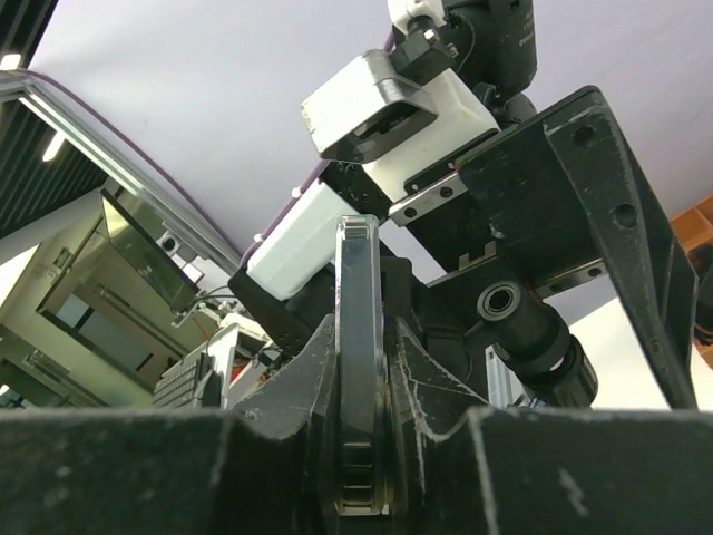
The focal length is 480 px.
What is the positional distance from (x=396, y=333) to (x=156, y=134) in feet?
2.65

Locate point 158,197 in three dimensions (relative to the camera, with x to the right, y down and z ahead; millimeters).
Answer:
(-342, -121, 844)

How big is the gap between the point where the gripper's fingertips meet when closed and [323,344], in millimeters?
37

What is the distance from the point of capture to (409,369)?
0.10 m

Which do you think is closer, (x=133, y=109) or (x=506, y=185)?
(x=506, y=185)

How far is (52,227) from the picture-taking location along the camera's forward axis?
456.2 centimetres

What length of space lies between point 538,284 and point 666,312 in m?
0.06

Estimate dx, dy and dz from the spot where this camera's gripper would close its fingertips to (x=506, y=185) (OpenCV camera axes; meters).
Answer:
(0.060, -0.052, 0.052)

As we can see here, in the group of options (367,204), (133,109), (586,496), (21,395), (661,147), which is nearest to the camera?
(586,496)

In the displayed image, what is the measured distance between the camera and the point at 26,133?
342.2 cm

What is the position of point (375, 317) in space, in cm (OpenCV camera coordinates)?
(0.5, 1.2, 11.3)

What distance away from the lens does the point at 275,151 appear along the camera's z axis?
0.79m

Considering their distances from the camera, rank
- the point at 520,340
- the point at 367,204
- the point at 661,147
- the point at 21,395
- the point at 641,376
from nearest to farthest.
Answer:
the point at 520,340
the point at 367,204
the point at 641,376
the point at 661,147
the point at 21,395

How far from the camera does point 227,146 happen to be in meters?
0.80

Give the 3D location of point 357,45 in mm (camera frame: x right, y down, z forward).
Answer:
(1, -316, 683)

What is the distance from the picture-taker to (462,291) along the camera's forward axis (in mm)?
235

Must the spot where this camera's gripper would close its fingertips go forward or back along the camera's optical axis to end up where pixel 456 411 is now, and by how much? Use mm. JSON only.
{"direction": "back", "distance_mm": 73}

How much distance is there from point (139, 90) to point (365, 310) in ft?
2.65

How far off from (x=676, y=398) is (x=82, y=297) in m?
6.20

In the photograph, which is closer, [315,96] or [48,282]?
[315,96]

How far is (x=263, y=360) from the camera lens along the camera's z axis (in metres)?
0.94

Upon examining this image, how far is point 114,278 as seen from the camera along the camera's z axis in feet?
18.05

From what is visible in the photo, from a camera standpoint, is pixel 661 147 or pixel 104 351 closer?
pixel 661 147

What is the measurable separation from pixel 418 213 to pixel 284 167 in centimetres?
60.6

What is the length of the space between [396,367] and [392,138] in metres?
0.13

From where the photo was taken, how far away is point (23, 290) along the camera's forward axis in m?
5.28

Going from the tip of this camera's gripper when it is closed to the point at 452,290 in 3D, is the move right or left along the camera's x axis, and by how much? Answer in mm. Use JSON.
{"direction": "right", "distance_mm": 45}
